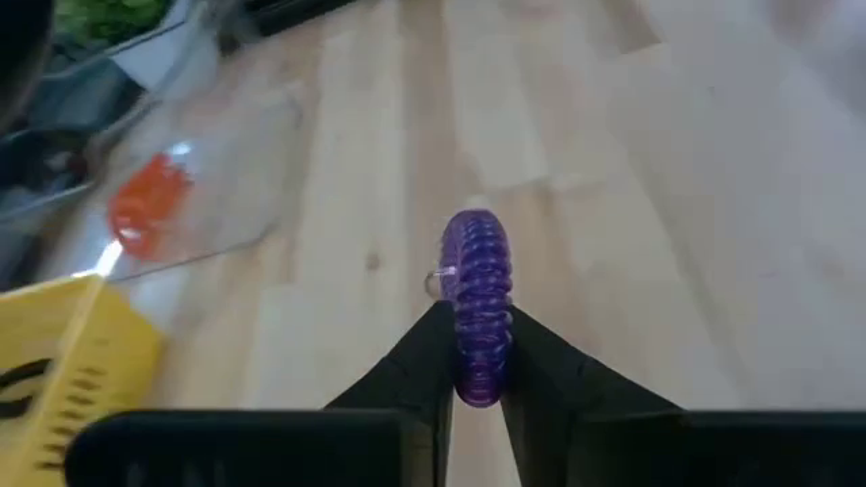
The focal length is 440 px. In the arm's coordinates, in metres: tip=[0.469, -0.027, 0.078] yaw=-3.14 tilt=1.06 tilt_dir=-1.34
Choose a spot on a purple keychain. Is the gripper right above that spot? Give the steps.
Purple keychain: at (475, 305)
Where the gripper would land: (476, 324)
Error right in the picture ~ 0.007 m
Error up in the picture ~ -0.008 m (measured in the arm's xy plane; from this camera angle, the point appears above the landing spot)
Picture right, in the arm's axes = (cos(yaw), sin(yaw)) = (cos(-3.14), sin(-3.14)) = (-1.000, -0.002)
Picture up, in the arm's axes = (-sin(yaw), cos(yaw)) = (0.002, -1.000)
Move = error right * picture right + error up * picture up = 0.007 * (-1.000, -0.002) + (-0.008) * (0.002, -1.000) = (-0.007, 0.008) m
Target = tip + move = (0.469, -0.027) + (-0.007, 0.008) = (0.462, -0.019) m
Length of the move = sqrt((-0.007)**2 + 0.008**2) = 0.011 m
Lined up (within 0.02 m)? 0.011 < 0.02, so yes
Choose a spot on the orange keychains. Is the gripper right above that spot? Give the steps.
Orange keychains: at (146, 215)
Where the gripper would land: (476, 324)
Error right in the picture ~ -0.262 m
Error up in the picture ~ 0.165 m
Picture right, in the arm's axes = (cos(yaw), sin(yaw)) = (cos(-3.14), sin(-3.14)) = (-1.000, -0.002)
Picture up, in the arm's axes = (-sin(yaw), cos(yaw)) = (0.002, -1.000)
Move = error right * picture right + error up * picture up = -0.262 * (-1.000, -0.002) + 0.165 * (0.002, -1.000) = (0.262, -0.164) m
Target = tip + move = (0.469, -0.027) + (0.262, -0.164) = (0.731, -0.191) m
Length of the move = sqrt(0.262**2 + (-0.164)**2) = 0.309 m
Lined up (within 0.02 m)? 0.309 >= 0.02, so no
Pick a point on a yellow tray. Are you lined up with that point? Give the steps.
Yellow tray: at (61, 365)
Where the gripper would land: (476, 324)
Error right in the picture ~ -0.201 m
Error up in the picture ~ 0.026 m (measured in the arm's xy plane; from this camera angle, the point appears below the landing spot)
Picture right, in the arm's axes = (cos(yaw), sin(yaw)) = (cos(-3.14), sin(-3.14)) = (-1.000, -0.002)
Picture up, in the arm's axes = (-sin(yaw), cos(yaw)) = (0.002, -1.000)
Move = error right * picture right + error up * picture up = -0.201 * (-1.000, -0.002) + 0.026 * (0.002, -1.000) = (0.201, -0.026) m
Target = tip + move = (0.469, -0.027) + (0.201, -0.026) = (0.670, -0.053) m
Length of the move = sqrt(0.201**2 + (-0.026)**2) = 0.203 m
Lined up (within 0.02 m)? 0.203 >= 0.02, so no
